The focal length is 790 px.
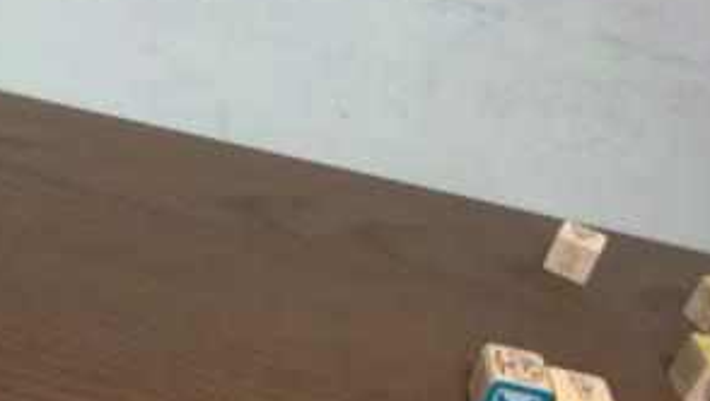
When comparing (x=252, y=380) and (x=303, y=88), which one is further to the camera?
(x=303, y=88)

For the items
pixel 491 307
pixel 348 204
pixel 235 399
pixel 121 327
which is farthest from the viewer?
pixel 348 204

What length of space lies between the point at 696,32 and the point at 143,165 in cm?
39.8

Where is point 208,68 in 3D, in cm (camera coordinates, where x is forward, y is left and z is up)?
(58.7, 11.0, 9.7)

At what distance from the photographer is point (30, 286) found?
0.390 meters

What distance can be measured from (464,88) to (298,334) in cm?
26.3

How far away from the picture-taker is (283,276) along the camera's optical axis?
46.1 cm

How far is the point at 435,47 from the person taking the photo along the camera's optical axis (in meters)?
0.585

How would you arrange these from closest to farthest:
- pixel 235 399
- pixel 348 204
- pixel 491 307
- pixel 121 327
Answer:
pixel 235 399
pixel 121 327
pixel 491 307
pixel 348 204

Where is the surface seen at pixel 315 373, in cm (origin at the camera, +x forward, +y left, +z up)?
(38.8, 2.1, -8.7)

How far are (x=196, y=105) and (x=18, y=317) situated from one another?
0.269 m

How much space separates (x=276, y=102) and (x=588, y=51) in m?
0.227

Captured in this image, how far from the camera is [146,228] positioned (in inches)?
18.55

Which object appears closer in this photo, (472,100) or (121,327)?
(121,327)

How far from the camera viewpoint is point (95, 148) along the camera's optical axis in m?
0.547

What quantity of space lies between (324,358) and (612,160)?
326mm

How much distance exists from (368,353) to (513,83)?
26.8 centimetres

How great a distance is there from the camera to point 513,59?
59.1cm

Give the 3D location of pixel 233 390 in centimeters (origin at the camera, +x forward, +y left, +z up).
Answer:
(36.1, 5.8, -8.9)

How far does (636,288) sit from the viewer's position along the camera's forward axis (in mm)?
568

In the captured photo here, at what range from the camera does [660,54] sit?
23.33 inches

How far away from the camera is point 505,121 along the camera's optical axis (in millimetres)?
610
